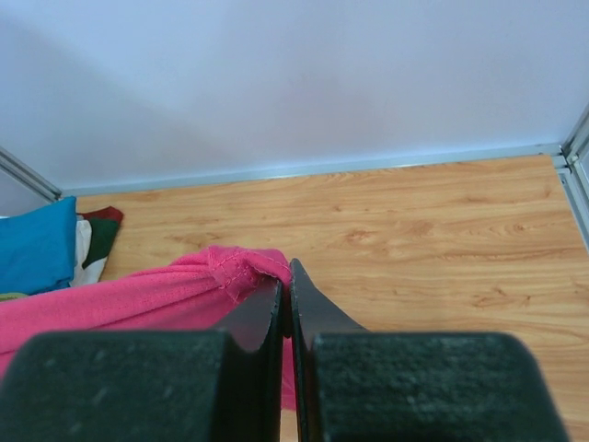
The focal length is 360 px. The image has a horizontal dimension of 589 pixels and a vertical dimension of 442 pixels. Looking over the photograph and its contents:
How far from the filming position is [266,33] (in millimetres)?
524

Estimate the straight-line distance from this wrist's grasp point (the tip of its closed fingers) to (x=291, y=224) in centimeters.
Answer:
55.9

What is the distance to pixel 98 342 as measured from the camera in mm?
34

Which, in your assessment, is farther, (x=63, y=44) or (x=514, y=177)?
(x=514, y=177)

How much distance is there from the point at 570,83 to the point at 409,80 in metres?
0.255

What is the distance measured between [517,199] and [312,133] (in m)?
0.390

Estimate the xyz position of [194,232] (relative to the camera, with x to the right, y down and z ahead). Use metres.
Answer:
(-0.201, 0.028, 0.750)

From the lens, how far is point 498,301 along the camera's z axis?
1.810 ft

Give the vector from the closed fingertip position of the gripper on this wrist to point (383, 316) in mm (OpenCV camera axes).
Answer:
(152, 138, 431)

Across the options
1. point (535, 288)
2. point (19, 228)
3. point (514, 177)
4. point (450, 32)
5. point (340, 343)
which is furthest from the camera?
point (19, 228)

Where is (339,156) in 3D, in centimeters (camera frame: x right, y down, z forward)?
(10.2, -13.3, 74.9)

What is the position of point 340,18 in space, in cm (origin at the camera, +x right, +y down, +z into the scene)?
(7.1, -28.3, 49.9)

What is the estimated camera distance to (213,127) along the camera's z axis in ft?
2.292

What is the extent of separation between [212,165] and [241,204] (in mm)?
123

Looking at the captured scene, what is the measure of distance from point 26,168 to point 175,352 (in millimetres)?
1040

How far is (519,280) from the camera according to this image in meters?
0.559

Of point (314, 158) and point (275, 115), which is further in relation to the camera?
point (314, 158)

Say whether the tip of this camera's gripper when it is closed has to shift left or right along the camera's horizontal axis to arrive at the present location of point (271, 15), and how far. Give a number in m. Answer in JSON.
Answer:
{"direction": "left", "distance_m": 0.026}

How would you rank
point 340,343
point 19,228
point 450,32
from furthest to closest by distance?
1. point 19,228
2. point 450,32
3. point 340,343

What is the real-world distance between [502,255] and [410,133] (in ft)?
0.890

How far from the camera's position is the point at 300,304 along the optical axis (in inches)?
3.71

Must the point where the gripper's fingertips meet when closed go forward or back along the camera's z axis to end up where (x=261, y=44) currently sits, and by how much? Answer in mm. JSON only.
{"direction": "forward", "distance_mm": 392}

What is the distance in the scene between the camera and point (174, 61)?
57.5 cm

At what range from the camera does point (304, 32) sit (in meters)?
0.520

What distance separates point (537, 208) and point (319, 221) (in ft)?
1.253

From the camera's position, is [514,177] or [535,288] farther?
[514,177]

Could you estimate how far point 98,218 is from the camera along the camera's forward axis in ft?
2.569
